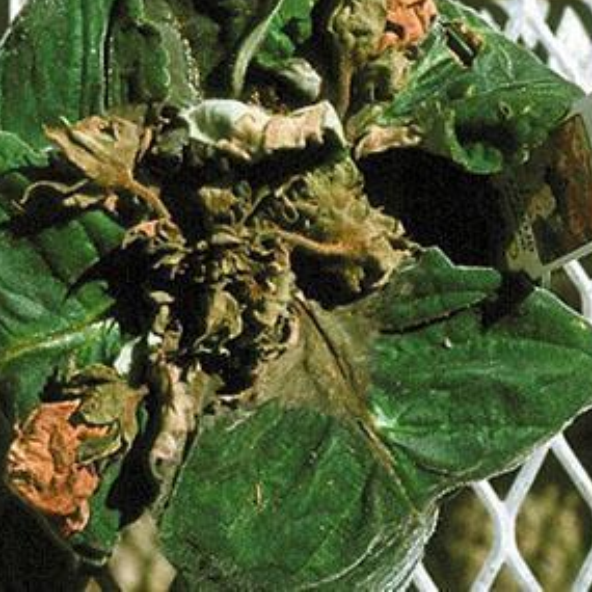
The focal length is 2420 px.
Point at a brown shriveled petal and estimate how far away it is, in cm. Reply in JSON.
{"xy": [55, 464], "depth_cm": 76.5}
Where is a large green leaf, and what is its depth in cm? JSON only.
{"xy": [379, 428], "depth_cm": 79.2}
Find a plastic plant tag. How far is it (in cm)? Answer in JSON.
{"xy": [570, 192], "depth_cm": 77.5}
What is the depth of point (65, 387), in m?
0.778
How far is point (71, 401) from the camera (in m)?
0.775
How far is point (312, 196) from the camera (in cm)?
77.7
